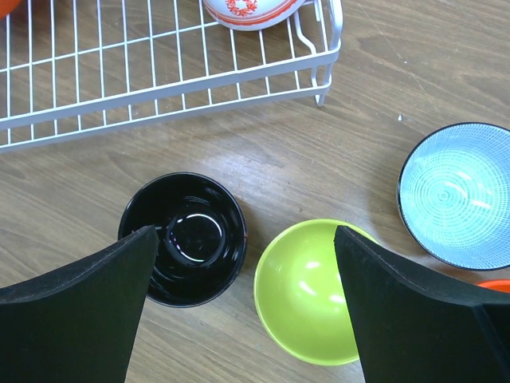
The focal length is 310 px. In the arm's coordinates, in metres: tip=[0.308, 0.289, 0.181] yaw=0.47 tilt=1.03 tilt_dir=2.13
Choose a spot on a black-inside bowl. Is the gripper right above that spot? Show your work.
Black-inside bowl: at (197, 219)
Spot straight below the gripper: (274, 238)
Gap right in the picture ≈ -0.075 m
Gap up in the picture ≈ 0.019 m
Picture right, in the arm's axes = (cos(yaw), sin(yaw)) = (cos(0.47), sin(0.47)) = (0.892, 0.453)
Picture up, in the arm's axes = (-sin(yaw), cos(yaw)) = (-0.453, 0.892)
Move = gap right × picture right + gap up × picture up = -0.075 × (0.892, 0.453) + 0.019 × (-0.453, 0.892) = (-0.076, -0.017) m
Target = tip + move = (0.308, 0.289) + (-0.076, -0.017) = (0.232, 0.272) m
Length of the move = √((-0.076)² + (-0.017)²) = 0.078 m
Lined up (within 0.02 m)? 0.078 ≥ 0.02, so no
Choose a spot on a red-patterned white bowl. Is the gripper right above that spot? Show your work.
Red-patterned white bowl: at (241, 15)
Spot straight below the gripper: (274, 238)
Gap right in the picture ≈ -0.018 m
Gap up in the picture ≈ 0.189 m
Picture right, in the arm's axes = (cos(yaw), sin(yaw)) = (cos(0.47), sin(0.47)) = (0.892, 0.453)
Picture up, in the arm's axes = (-sin(yaw), cos(yaw)) = (-0.453, 0.892)
Move = gap right × picture right + gap up × picture up = -0.018 × (0.892, 0.453) + 0.189 × (-0.453, 0.892) = (-0.102, 0.160) m
Target = tip + move = (0.308, 0.289) + (-0.102, 0.160) = (0.206, 0.449) m
Length of the move = √((-0.102)² + 0.160²) = 0.190 m
Lined up (within 0.02 m)? 0.190 ≥ 0.02, so no
